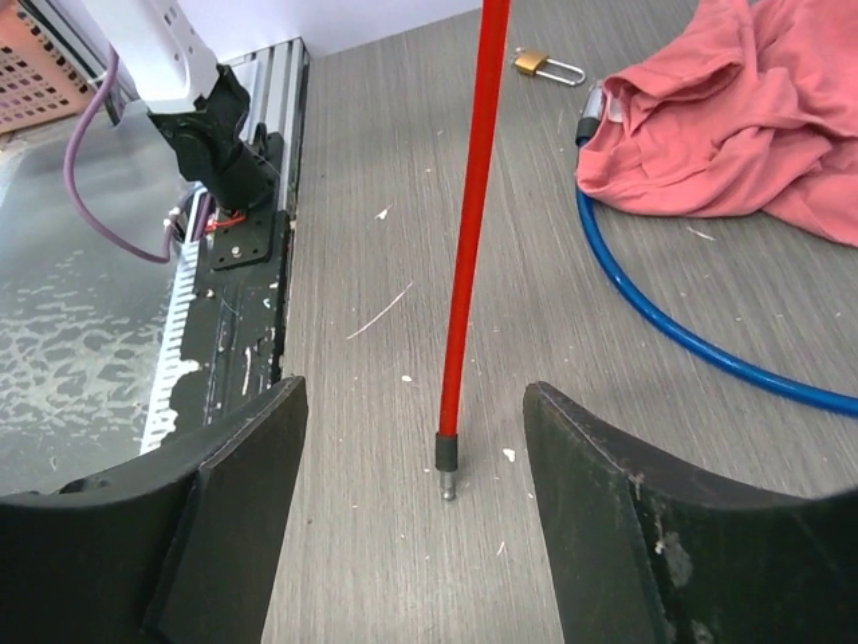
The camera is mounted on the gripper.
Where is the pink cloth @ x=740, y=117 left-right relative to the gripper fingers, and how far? 0.253 meters right
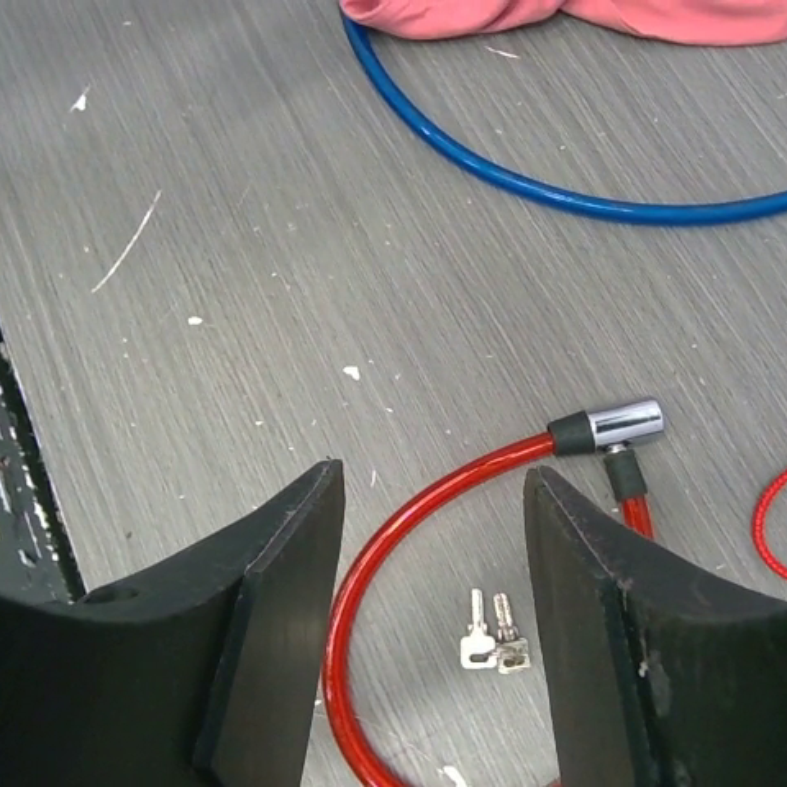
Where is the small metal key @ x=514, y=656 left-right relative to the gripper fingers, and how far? 0.041 meters right
